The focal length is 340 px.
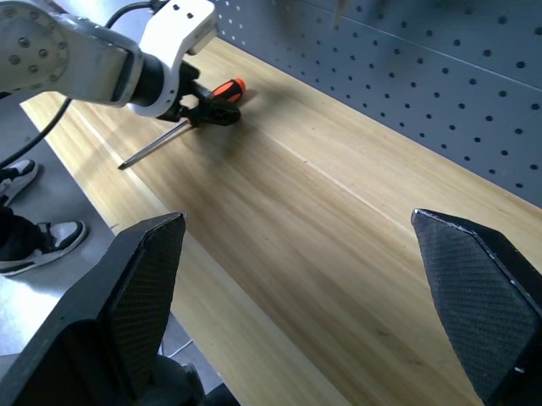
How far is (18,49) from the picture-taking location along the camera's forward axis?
212 mm

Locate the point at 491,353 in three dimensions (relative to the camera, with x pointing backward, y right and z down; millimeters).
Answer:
(-67, 46, 31)

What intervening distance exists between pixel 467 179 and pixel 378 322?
180 millimetres

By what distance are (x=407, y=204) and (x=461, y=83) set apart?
0.117 metres

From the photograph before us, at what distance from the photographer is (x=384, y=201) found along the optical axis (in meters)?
0.323

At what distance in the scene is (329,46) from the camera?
0.384 meters

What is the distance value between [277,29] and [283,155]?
0.605 feet

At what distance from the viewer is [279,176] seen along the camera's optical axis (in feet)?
1.170

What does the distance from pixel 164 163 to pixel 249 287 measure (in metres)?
0.185

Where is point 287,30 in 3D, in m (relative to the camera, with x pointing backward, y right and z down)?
(-0.422, 0.030, -0.218)

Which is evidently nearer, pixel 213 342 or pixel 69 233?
pixel 213 342

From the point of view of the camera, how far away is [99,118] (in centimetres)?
44.9

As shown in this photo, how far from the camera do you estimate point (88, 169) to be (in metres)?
0.396

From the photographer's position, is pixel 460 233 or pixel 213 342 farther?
pixel 213 342

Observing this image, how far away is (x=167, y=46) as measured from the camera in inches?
12.20

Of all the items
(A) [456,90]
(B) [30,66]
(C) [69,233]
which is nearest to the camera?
(B) [30,66]

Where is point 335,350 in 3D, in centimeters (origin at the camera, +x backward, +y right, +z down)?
(-25.1, 5.4, 11.3)

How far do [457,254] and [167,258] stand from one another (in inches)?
2.82

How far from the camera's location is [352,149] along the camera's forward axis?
36.9cm

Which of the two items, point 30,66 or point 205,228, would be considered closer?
point 30,66

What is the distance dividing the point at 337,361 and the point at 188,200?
210 millimetres

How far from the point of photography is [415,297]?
0.882ft

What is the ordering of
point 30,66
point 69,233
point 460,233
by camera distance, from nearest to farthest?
1. point 460,233
2. point 30,66
3. point 69,233
